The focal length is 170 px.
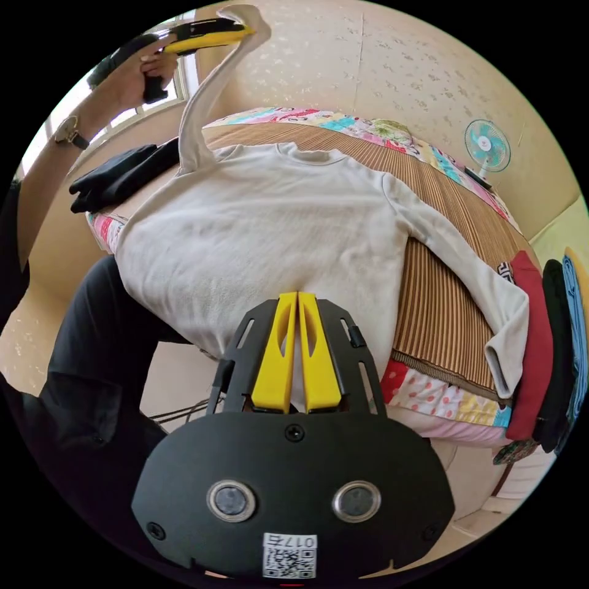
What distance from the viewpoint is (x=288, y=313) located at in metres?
0.105

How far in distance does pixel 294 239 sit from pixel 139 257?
254mm

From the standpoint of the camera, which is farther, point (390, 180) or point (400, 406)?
point (390, 180)

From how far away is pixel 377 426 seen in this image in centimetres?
4.4

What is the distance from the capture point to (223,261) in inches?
7.73

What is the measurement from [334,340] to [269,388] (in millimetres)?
39

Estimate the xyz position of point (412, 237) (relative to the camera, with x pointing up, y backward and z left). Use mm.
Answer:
(102, -226, -194)

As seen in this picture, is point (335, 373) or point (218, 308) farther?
point (218, 308)

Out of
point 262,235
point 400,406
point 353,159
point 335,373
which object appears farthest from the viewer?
point 353,159

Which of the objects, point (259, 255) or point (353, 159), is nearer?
point (259, 255)

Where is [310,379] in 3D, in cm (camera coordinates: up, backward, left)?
(-3.3, -6.7, -0.8)

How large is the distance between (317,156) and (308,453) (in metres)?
0.494

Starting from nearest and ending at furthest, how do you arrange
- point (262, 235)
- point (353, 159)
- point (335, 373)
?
point (335, 373)
point (262, 235)
point (353, 159)

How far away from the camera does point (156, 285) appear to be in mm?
195

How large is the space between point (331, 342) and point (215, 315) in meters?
0.139

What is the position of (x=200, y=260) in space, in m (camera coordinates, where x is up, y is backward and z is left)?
(0.052, -0.199, 0.118)

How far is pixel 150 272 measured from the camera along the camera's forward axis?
0.201 metres

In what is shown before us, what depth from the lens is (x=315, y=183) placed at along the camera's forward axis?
10.89 inches

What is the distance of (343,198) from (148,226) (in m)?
0.359

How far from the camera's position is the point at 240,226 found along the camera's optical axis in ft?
0.725

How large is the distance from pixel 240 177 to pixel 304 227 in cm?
20.6

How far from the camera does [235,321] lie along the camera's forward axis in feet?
0.557

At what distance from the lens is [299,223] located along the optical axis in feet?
0.730
